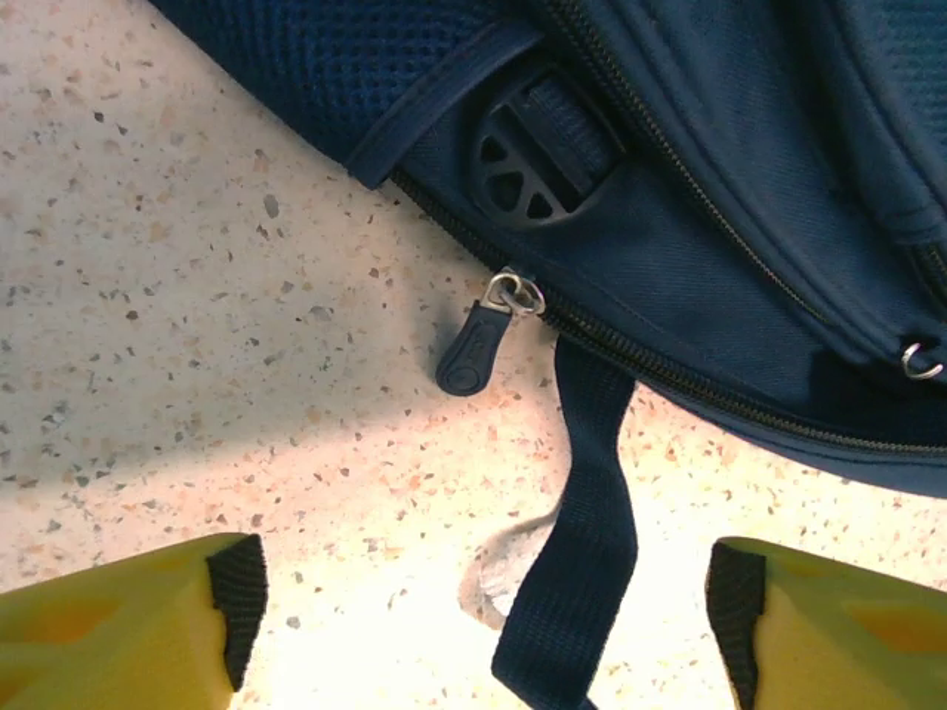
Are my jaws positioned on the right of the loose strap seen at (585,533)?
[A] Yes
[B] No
B
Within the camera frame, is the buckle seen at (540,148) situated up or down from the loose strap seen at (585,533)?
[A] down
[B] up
B
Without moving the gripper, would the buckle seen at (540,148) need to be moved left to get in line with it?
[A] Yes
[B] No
A
